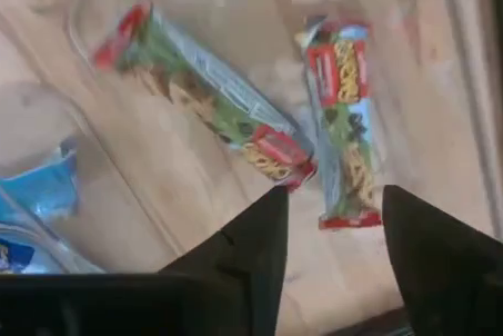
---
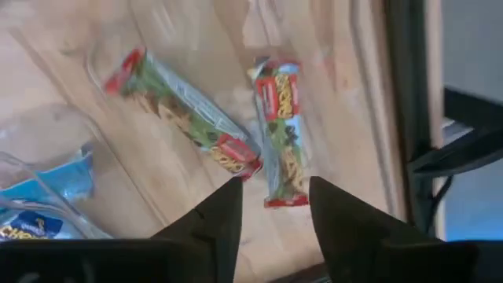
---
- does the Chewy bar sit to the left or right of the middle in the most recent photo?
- left
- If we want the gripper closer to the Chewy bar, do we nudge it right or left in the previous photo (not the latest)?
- left
